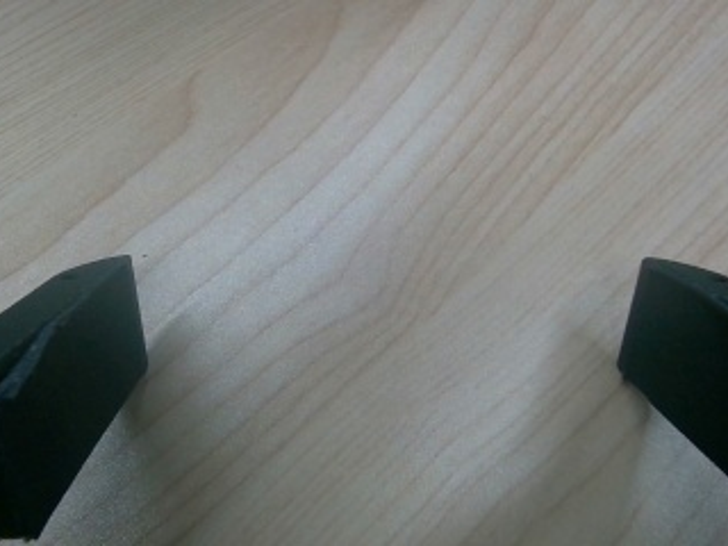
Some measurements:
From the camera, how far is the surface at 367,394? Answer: about 13.3 centimeters
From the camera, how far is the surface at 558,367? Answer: about 13.8 centimeters
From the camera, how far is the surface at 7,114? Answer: about 15.1 centimeters
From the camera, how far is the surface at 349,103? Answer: about 16.0 centimeters
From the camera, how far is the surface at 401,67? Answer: about 16.6 centimeters
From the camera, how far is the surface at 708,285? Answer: about 8.8 centimeters
